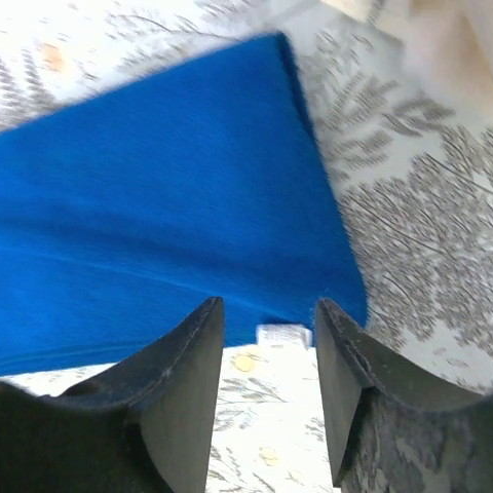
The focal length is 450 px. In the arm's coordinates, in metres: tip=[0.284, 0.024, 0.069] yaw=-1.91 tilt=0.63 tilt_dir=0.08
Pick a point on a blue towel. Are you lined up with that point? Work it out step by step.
Blue towel: pixel (35, 249)
Where the gripper would land if it went straight down: (311, 245)
Gap right in the picture ≈ -0.164 m
Gap up in the picture ≈ -0.016 m
Picture right, in the arm's axes = (cos(yaw), sin(yaw)) = (cos(-1.91), sin(-1.91)) = (-0.333, -0.943)
Picture up, in the arm's axes = (-sin(yaw), cos(yaw)) = (0.943, -0.333)
Move = gap right × picture right + gap up × picture up = -0.164 × (-0.333, -0.943) + (-0.016) × (0.943, -0.333) = (0.040, 0.160) m
New position = tip + move = (0.284, 0.024) + (0.040, 0.160) = (0.324, 0.184) m
Distance to move = √(0.040² + 0.160²) = 0.165 m
Lined up (within 0.02 m)? 0.165 ≥ 0.02, so no
